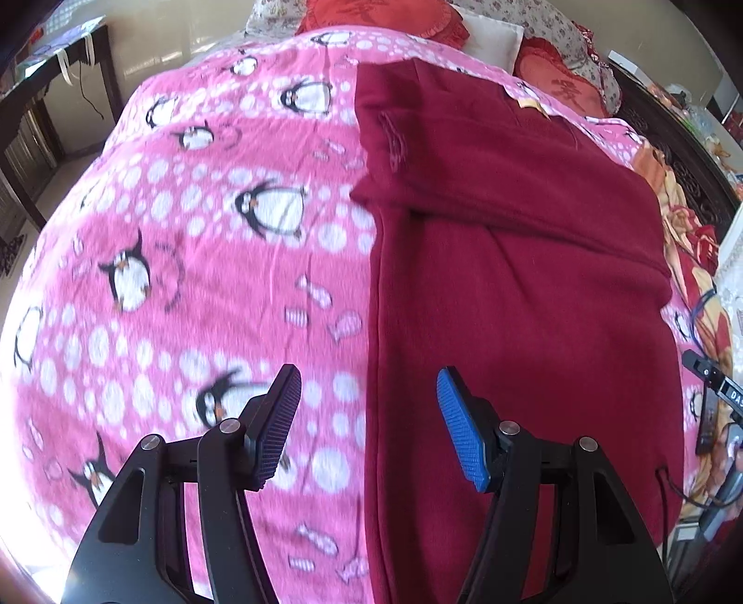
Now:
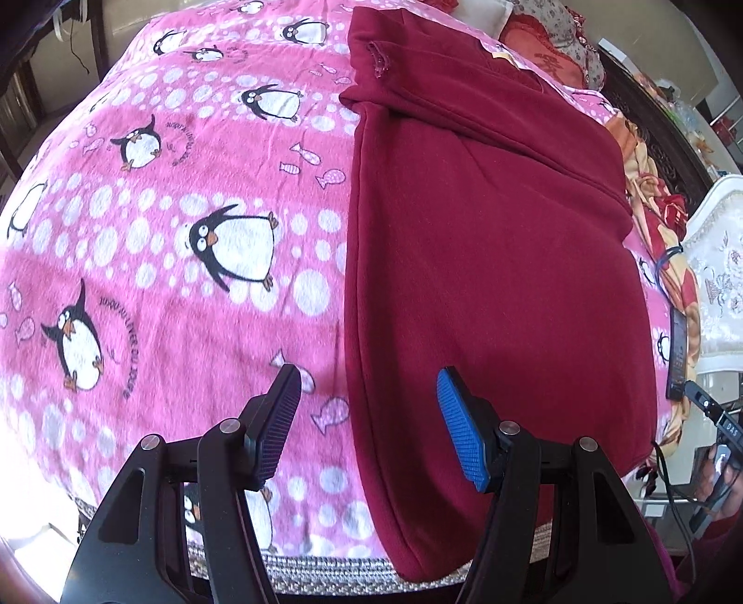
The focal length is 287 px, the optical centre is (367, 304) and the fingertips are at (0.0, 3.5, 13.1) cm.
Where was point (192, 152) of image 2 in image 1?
[185, 291]
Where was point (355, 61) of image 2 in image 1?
[365, 140]
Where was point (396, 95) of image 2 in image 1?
[418, 192]
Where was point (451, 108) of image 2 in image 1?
[482, 197]
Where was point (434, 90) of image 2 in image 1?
[461, 173]
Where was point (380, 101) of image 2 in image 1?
[398, 202]
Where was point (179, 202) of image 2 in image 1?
[179, 362]
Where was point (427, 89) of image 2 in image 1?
[453, 174]
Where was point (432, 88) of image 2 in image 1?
[458, 172]
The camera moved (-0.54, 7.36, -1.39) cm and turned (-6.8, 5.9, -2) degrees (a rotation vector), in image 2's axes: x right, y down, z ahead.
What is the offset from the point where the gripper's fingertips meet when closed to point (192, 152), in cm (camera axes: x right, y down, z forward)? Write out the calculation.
Same point in image 1: (185, 291)
Lens distortion: too large to triangulate
Depth ≈ 14.6 cm
Right of the camera ≈ -11.7 cm
Down from the camera ≈ -10.1 cm
From the fingertips = (right, down, depth) - fingertips = (-11.7, -10.1, 14.6) - (0.0, 3.5, 13.1) = (-11.7, -13.6, 1.5) cm
Between the fingers? no
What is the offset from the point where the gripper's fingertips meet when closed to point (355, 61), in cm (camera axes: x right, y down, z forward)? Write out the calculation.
Same point in image 1: (365, 140)
Lens distortion: too large to triangulate
Depth ≈ 18.9 cm
Right of the camera ≈ -1.1 cm
Down from the camera ≈ -21.8 cm
From the fingertips = (right, down, depth) - fingertips = (-1.1, -21.8, 18.9) - (0.0, 3.5, 13.1) = (-1.1, -25.3, 5.8) cm
Between the fingers? no
